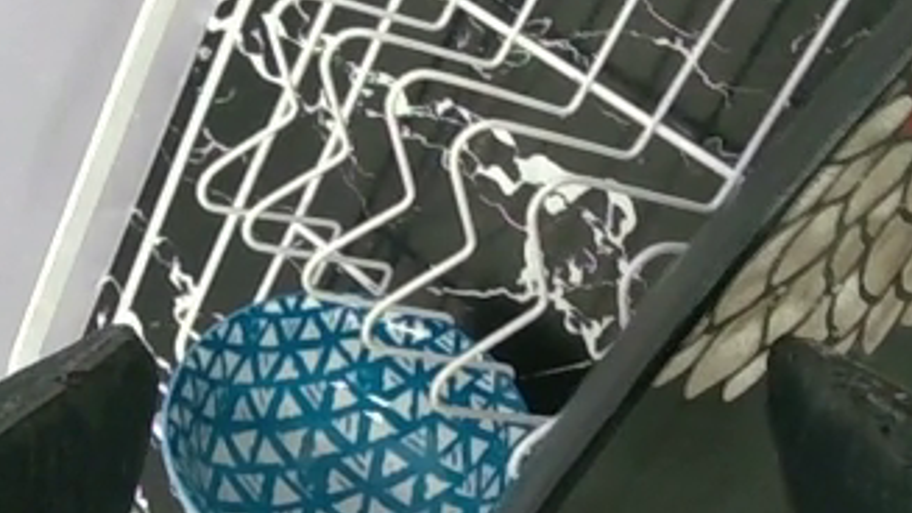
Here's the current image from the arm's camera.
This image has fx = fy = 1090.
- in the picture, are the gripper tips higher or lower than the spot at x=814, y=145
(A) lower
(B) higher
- A
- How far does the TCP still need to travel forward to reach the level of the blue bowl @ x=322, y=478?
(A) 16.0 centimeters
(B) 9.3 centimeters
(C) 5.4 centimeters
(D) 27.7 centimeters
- B
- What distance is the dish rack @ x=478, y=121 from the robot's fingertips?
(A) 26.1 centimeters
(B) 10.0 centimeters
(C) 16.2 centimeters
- A
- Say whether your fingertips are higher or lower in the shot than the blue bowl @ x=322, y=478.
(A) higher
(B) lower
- A
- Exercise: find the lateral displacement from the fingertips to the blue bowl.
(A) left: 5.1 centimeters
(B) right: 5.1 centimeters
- A
